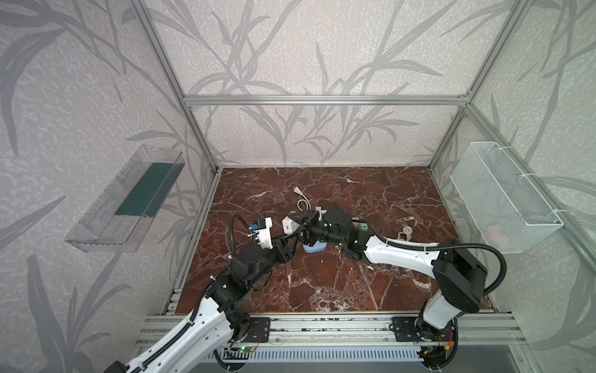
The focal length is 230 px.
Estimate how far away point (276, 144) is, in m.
1.176
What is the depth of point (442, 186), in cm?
120.3
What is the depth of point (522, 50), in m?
0.749
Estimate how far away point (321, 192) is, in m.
1.136
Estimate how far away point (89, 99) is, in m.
0.588
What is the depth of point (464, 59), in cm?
86.9
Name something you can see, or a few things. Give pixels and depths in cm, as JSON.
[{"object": "aluminium frame", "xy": [372, 329], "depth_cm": 76.8}, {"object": "white wire mesh basket", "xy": [518, 222], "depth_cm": 61.5}, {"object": "aluminium base rail", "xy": [291, 329], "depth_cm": 76.7}]
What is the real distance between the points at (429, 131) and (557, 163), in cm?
53.8
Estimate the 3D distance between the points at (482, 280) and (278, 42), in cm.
92.9
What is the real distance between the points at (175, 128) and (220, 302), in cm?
75.0
